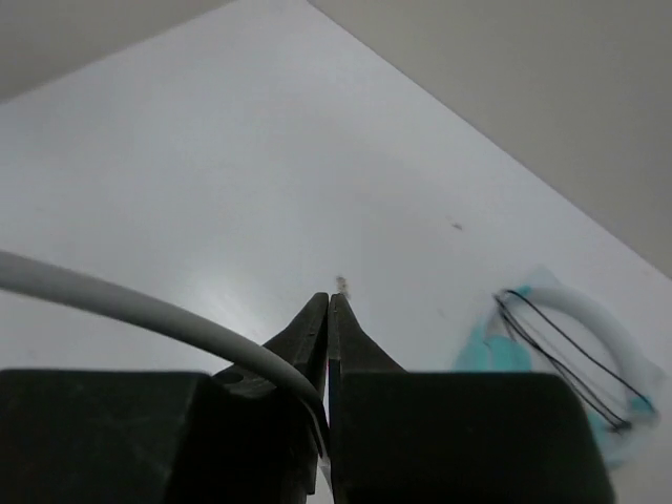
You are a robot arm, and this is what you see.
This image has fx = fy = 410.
1. depth check: pixel column 630, row 423 beyond pixel column 321, row 84? Yes or no?
No
2. how about pixel column 404, row 180, is it farther than 1100 millimeters from the camera
Yes or no?
No
3. depth from camera for pixel column 439, row 193
Give it in millimetres.
Roughly 538 millimeters
4. What depth does the camera see pixel column 587, row 16 at (millimetres)?
Roughly 396 millimeters
5. Distance, pixel column 439, row 193 to pixel column 605, row 238 (millimetres)?
Roughly 214 millimeters
6. Guess how far pixel column 605, row 238 is from the lens. Give it in millimetres.
Roughly 513 millimeters
